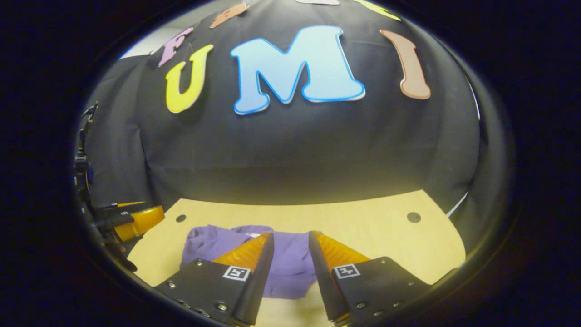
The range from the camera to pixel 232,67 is 32.4 cm.
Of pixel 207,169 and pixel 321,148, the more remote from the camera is pixel 207,169.
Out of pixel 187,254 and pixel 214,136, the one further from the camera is pixel 214,136.
